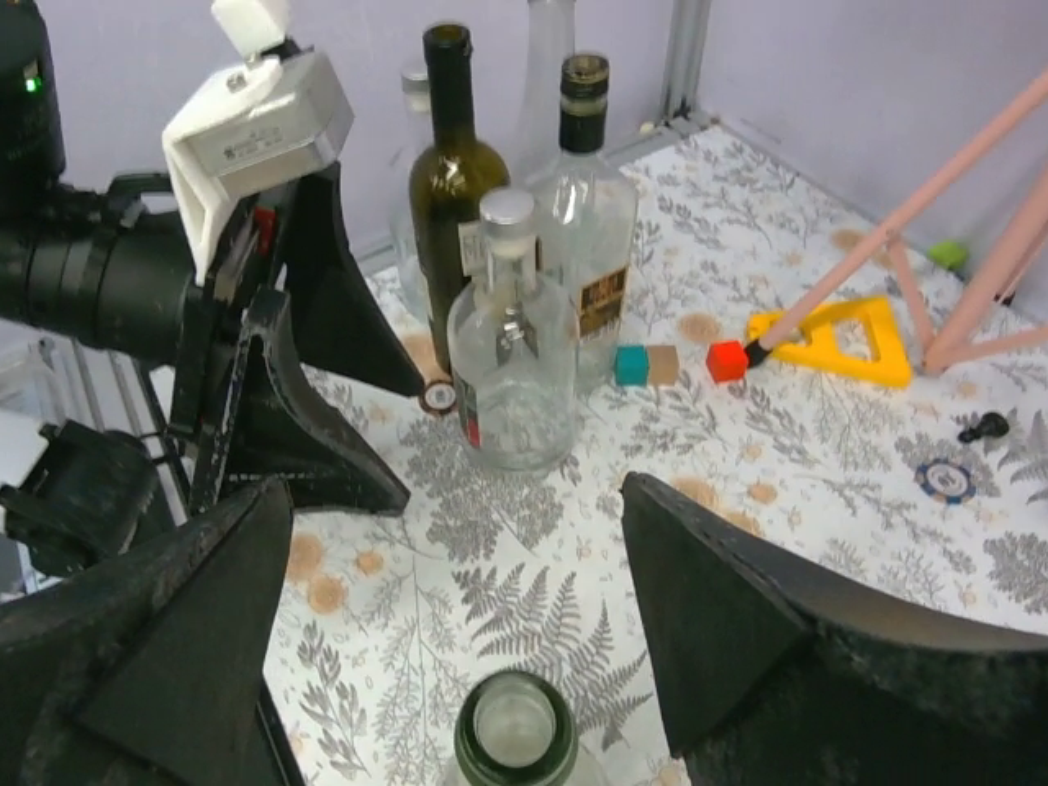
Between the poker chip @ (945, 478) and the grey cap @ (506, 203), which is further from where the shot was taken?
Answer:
The poker chip.
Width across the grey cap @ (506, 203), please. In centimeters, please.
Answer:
3.0 cm.
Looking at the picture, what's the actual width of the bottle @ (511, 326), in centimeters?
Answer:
8.6 cm.
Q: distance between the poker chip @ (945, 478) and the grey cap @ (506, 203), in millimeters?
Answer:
400 mm.
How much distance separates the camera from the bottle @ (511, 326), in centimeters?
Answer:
46.8 cm.
